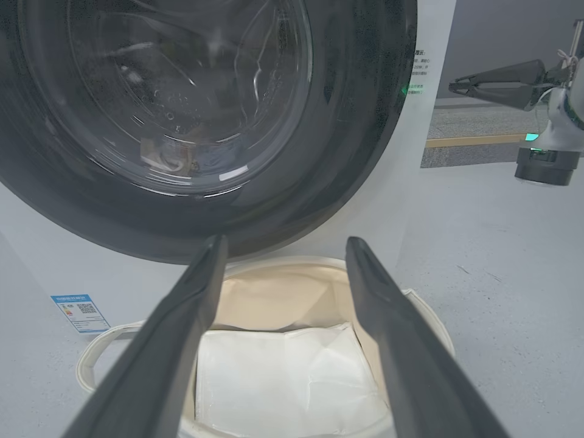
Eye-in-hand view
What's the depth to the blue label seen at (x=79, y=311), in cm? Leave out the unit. 53.6
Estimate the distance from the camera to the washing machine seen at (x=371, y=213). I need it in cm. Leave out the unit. 44.3
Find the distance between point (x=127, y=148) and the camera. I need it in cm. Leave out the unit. 40.0
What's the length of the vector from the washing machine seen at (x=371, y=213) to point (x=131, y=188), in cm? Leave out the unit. 33.1
